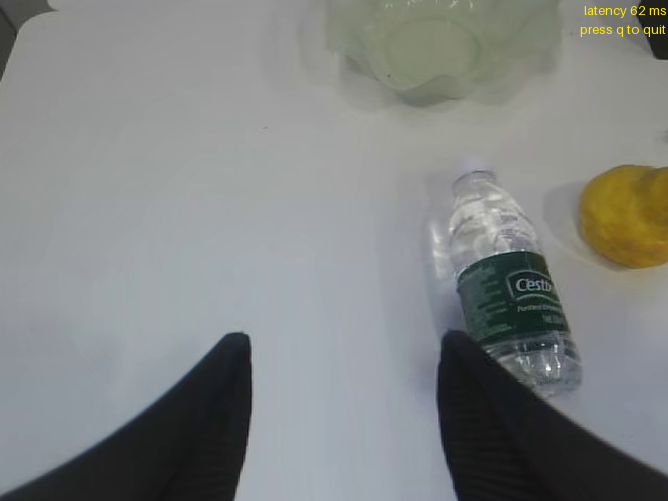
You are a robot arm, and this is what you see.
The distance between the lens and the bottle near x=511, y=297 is 0.319m.
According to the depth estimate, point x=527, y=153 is 0.443m from the camera.
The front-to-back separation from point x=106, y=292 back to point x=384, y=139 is 0.061m.
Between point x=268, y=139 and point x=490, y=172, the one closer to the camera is point x=490, y=172.
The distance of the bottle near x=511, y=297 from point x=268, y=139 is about 0.256m.
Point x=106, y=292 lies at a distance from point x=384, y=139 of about 0.262m.
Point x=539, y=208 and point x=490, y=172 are 0.061m apart.
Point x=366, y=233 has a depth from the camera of 0.412m.
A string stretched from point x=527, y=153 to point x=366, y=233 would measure 0.158m.
